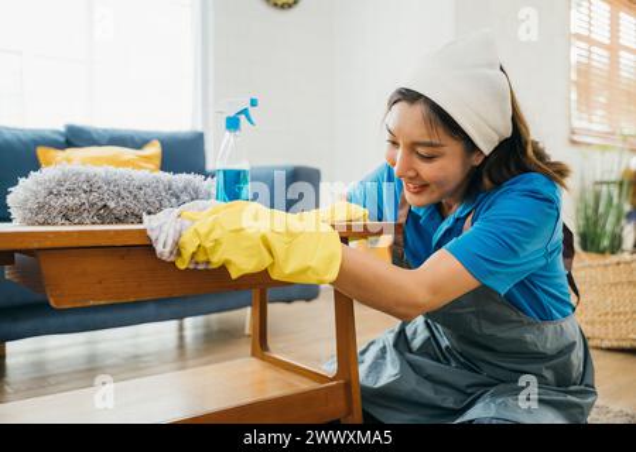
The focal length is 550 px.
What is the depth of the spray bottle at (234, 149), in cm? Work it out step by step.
Edge pixels: (250, 97), (241, 200)
Real span ≈ 19.7 cm
Span in the image = √((250 − 241)² + (200 − 97)²) = 103 px
Depth = focal length × real span / span in the image = 550 × 19.7 / 103 = 105.2 cm
